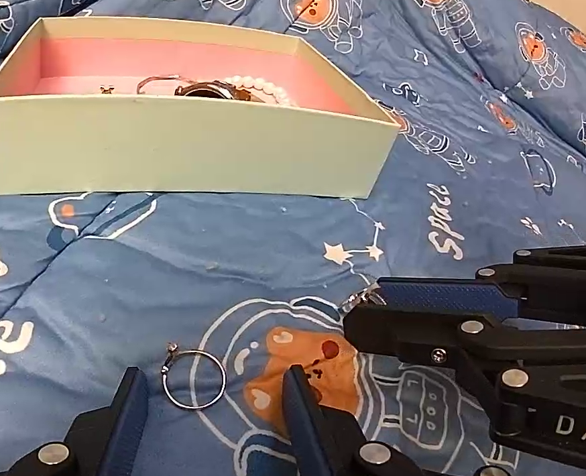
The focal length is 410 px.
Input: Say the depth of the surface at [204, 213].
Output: 0.176m
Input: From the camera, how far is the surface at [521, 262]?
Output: 0.156m
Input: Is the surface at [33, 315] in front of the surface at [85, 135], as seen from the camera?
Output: Yes
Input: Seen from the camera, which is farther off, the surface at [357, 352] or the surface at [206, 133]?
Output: The surface at [206, 133]
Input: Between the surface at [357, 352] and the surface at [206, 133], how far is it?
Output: 0.109m
